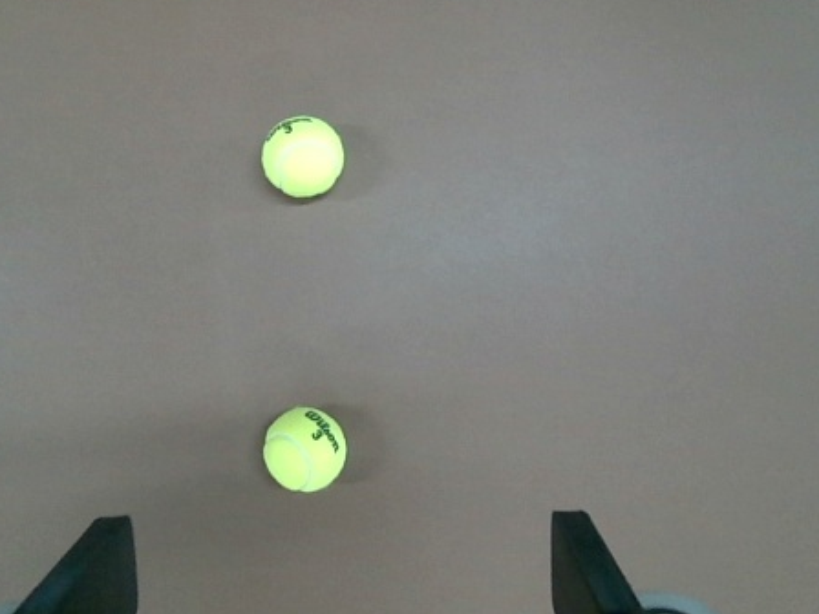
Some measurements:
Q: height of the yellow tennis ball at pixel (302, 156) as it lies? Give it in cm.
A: 6.1cm
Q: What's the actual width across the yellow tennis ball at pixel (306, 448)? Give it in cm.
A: 6.7cm
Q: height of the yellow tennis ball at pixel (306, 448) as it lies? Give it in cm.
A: 6.1cm
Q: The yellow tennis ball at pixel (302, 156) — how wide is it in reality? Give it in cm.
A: 6.6cm
